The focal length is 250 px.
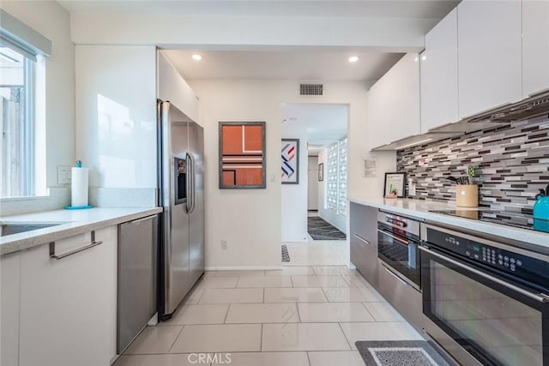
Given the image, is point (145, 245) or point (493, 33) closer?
point (493, 33)

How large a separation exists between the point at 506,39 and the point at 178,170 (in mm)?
2390

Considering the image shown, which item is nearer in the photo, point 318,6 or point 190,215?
point 318,6

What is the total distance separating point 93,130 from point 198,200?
116cm

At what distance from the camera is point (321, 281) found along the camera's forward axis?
9.72 ft

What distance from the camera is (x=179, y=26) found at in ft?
7.07

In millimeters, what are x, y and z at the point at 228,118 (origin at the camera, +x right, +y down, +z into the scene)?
(-600, -841, 3332)

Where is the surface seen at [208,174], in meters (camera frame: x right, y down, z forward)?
(-0.87, -0.11, 3.33)

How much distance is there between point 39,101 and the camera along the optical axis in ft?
6.03

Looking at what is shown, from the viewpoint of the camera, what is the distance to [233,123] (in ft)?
10.9

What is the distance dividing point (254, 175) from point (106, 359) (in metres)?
2.30

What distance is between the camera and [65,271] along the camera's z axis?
1173 mm

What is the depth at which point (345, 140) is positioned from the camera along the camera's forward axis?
20.9 ft

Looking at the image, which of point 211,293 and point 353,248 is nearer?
point 211,293

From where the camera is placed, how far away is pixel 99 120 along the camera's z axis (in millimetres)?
2131

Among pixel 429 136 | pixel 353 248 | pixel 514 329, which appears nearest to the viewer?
pixel 514 329

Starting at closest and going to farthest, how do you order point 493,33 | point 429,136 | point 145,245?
point 493,33
point 145,245
point 429,136

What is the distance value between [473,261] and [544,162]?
85 centimetres

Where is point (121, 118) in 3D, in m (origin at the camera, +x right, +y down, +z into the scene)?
(-1.28, -0.54, 2.13)

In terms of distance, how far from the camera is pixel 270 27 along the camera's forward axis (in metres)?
2.18

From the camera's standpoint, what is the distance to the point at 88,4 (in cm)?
200

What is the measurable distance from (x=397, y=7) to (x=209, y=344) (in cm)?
292

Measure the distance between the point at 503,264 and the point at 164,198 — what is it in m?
2.17
